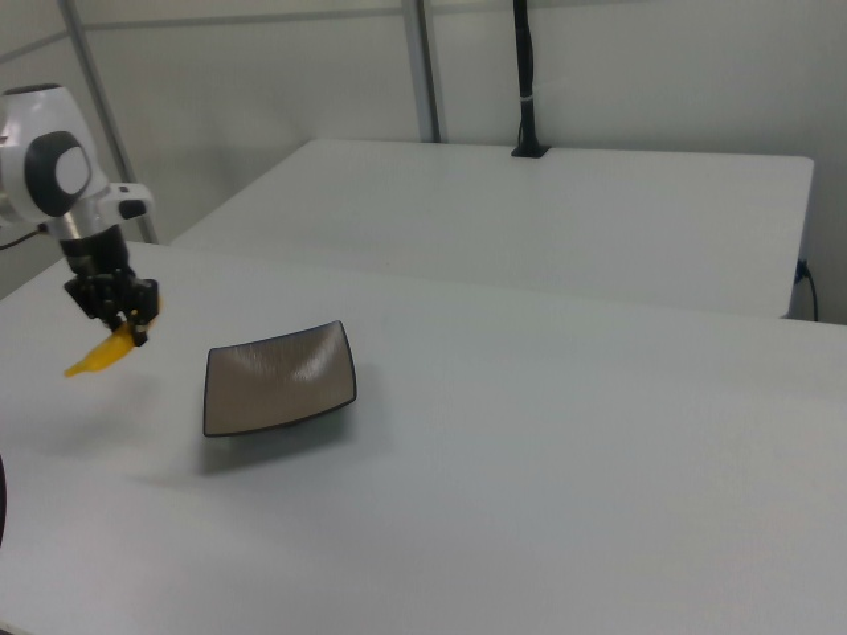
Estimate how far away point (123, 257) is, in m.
1.038
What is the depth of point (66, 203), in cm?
89.5
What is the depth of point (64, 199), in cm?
88.6
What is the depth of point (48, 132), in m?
0.892
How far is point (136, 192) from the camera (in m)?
1.016
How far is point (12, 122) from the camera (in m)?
0.882
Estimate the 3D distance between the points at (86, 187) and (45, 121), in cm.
9.5
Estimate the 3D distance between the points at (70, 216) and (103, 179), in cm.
6.3
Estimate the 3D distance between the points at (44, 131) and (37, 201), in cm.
8.5
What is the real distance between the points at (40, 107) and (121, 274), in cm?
23.0
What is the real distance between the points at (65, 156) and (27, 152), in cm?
4.2
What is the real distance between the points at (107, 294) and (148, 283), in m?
0.057
